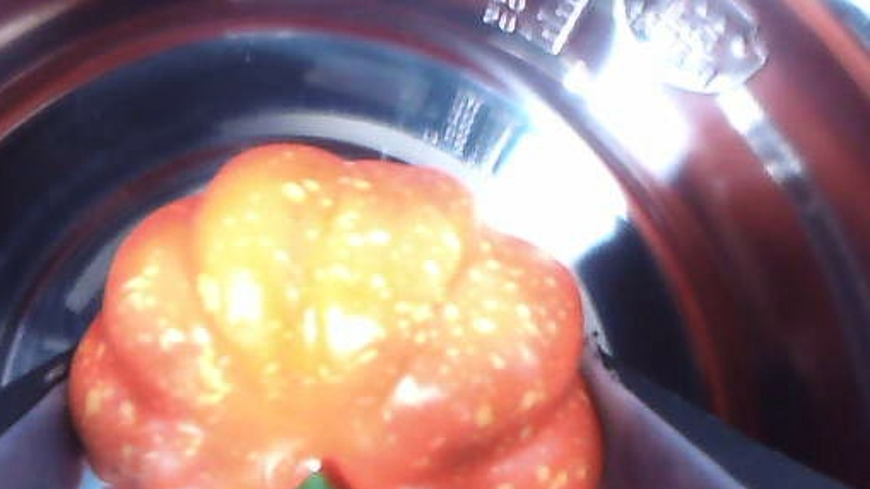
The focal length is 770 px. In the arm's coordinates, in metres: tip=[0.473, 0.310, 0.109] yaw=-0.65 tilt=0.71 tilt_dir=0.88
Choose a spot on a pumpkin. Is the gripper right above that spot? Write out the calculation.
Pumpkin: at (334, 388)
Going straight down, the gripper lands at: (335, 365)
Offset right in the picture ≈ -0.002 m
Offset up in the picture ≈ -0.008 m
Picture right, in the arm's axes = (cos(yaw), sin(yaw)) = (cos(-0.65), sin(-0.65)) = (0.796, -0.605)
Picture up, in the arm's axes = (-sin(yaw), cos(yaw)) = (0.605, 0.796)
Move = offset right × picture right + offset up × picture up = -0.002 × (0.796, -0.605) + (-0.008) × (0.605, 0.796) = (-0.006, -0.005) m
Goal = tip + move = (0.473, 0.310) + (-0.006, -0.005) = (0.467, 0.305) m
Length of the move = √((-0.006)² + (-0.005)²) = 0.008 m
Lined up (within 0.02 m)? 0.008 < 0.02, so yes
